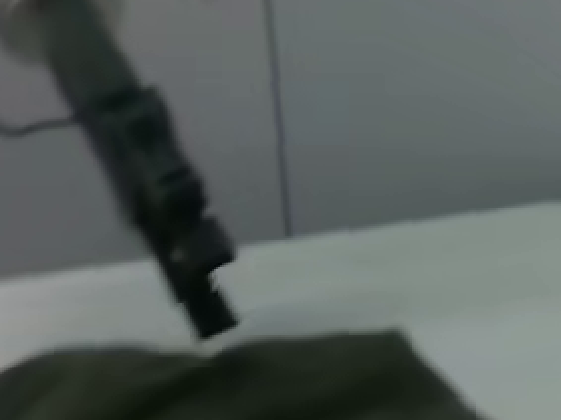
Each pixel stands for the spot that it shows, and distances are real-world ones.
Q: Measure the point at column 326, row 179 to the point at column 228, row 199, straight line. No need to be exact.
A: Approx. 87 mm
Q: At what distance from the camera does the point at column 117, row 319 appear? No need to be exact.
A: Approx. 729 mm
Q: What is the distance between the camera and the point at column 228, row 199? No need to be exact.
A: Approx. 1054 mm
